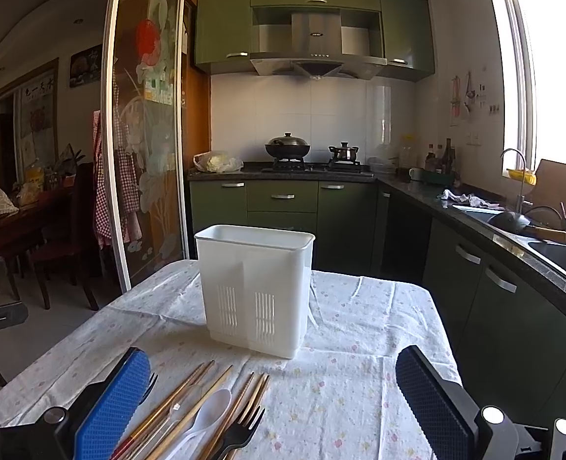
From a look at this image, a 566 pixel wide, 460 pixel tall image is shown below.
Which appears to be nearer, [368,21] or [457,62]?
[457,62]

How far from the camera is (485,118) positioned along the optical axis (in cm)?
139.4

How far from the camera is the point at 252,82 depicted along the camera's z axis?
2.298 m

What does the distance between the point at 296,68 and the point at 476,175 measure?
57.32 inches

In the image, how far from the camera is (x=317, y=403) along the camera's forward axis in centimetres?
29.9

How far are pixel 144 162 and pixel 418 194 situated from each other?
1.369 meters

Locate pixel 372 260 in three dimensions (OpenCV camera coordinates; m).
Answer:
(0.620, 0.197, 2.032)

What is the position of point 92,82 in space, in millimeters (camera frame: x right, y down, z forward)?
(-1821, -1533, 2310)

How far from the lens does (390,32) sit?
1.774 m

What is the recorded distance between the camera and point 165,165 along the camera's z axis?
66.50 inches

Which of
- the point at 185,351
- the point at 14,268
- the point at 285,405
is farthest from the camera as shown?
the point at 14,268

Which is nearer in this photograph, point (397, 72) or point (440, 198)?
point (440, 198)

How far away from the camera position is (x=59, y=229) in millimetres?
1834

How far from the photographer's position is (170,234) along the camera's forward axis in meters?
1.786

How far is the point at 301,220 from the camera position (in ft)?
6.674

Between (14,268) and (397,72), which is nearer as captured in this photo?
(397,72)

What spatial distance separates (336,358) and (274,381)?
89mm

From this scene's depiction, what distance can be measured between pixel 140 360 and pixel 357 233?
2.014 meters

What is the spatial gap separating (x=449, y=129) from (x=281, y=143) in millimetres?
1200

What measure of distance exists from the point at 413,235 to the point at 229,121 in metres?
1.771

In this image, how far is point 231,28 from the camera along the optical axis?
6.047 ft

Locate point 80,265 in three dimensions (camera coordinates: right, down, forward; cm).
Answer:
(-132.3, 19.1, 166.4)

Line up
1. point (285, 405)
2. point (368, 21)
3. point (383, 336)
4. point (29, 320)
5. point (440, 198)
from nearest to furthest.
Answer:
point (285, 405), point (383, 336), point (440, 198), point (29, 320), point (368, 21)
